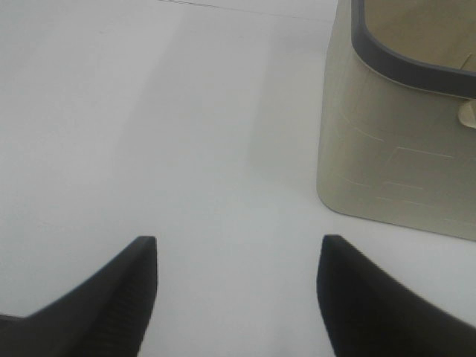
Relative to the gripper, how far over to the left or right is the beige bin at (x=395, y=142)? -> 12.9cm to the right
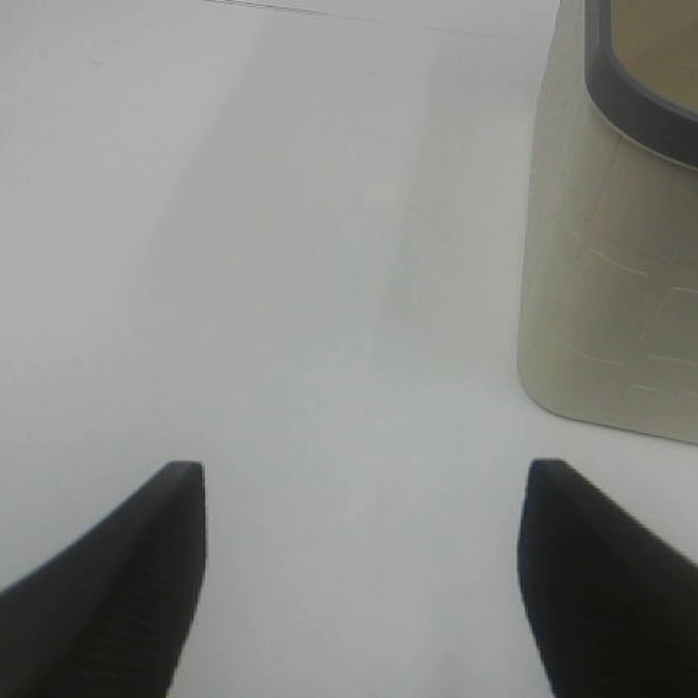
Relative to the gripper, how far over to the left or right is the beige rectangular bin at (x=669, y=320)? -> 13.7cm to the right
